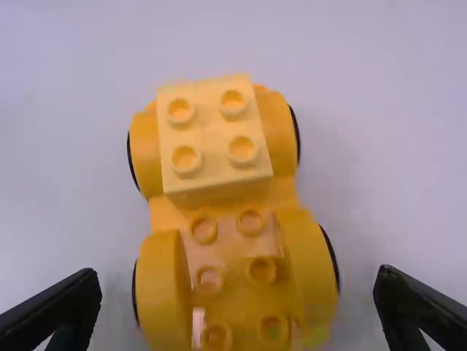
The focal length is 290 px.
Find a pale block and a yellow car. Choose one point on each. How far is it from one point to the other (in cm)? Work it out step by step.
Pale block: at (214, 131), depth: about 8.9 cm
Yellow car: at (226, 195), depth: about 9.2 cm
Difference across the image: about 2.0 cm
Depth difference = 9.2 - 8.9 = 0.3 cm
Total distance = sqrt(difference across the image^2 + depth difference^2) = sqrt(2.0^2 + 0.3^2) = 2.0 cm
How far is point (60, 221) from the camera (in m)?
0.121
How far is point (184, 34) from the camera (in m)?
0.156
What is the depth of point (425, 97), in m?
0.137
